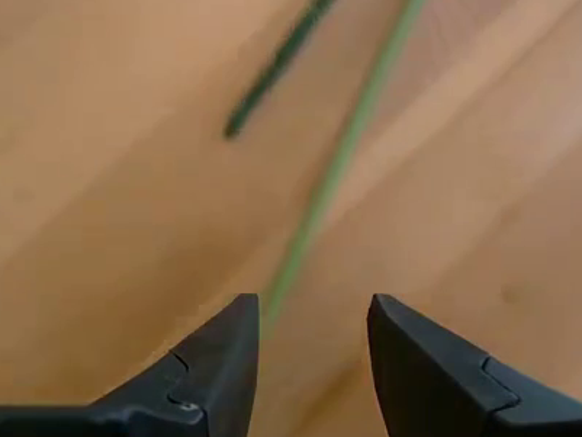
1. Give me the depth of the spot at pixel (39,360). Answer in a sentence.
From where the picture was taken, the spot at pixel (39,360) is about 12.6 centimeters away.
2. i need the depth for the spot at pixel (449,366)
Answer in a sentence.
The spot at pixel (449,366) has a depth from the camera of 7.0 centimeters.
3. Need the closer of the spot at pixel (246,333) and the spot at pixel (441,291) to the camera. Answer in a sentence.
Weighing the spot at pixel (246,333) against the spot at pixel (441,291) for camera distance, the nearer is the spot at pixel (246,333).
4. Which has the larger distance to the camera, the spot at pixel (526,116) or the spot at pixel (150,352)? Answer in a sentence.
Out of the spot at pixel (526,116) and the spot at pixel (150,352), the one further from the camera is the spot at pixel (526,116).
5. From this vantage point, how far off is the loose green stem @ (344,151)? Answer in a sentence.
The loose green stem @ (344,151) appears at a camera distance of 14.5 centimeters.
